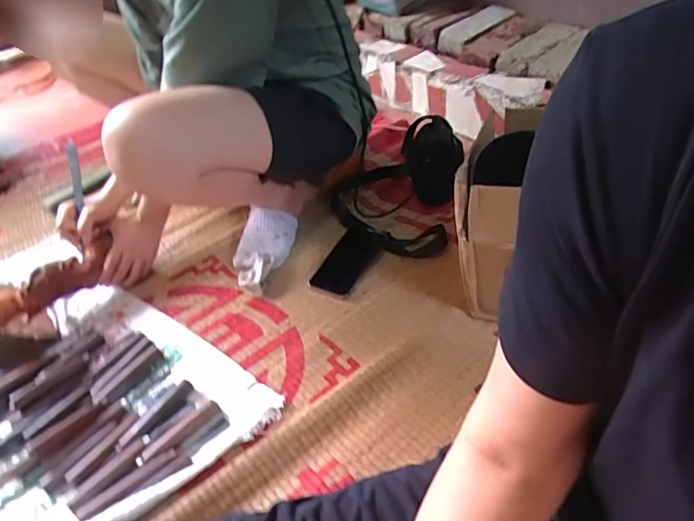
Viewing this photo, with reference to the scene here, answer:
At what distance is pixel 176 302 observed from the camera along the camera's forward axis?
843 mm

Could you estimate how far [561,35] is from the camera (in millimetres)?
1082

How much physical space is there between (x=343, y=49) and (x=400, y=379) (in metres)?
0.53

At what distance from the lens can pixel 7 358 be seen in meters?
0.74

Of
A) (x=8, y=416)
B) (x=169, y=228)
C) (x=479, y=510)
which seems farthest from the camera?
(x=169, y=228)

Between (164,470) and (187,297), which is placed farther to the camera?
(187,297)

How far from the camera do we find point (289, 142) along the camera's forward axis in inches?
30.78

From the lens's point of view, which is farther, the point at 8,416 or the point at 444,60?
the point at 444,60

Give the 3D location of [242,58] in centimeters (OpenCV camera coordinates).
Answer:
(-15.2, -29.2, 74.2)

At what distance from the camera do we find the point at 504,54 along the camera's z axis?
1091 millimetres

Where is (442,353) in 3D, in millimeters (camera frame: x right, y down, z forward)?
(132, 128, 708)

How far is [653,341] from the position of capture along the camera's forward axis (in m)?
0.22

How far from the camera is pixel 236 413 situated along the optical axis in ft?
2.19

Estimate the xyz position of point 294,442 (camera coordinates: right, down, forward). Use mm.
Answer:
(-64, 221, 623)

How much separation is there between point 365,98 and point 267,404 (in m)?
0.54

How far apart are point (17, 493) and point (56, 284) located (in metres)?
0.29

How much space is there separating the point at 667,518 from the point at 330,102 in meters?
0.73

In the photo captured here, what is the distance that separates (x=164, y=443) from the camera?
2.089ft

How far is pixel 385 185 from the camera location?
40.37 inches

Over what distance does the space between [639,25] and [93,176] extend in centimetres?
119.7

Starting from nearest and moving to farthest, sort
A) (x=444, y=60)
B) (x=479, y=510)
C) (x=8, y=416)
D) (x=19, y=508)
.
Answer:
(x=479, y=510) < (x=19, y=508) < (x=8, y=416) < (x=444, y=60)

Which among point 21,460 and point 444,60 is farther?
point 444,60

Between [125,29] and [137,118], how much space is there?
0.32 meters
